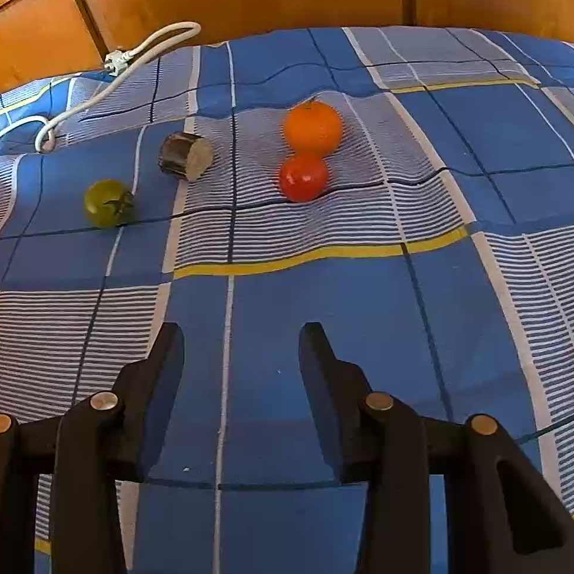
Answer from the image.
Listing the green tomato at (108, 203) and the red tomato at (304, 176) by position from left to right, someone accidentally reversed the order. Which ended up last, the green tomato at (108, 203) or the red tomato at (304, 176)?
the green tomato
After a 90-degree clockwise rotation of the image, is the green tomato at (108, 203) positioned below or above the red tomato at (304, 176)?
above
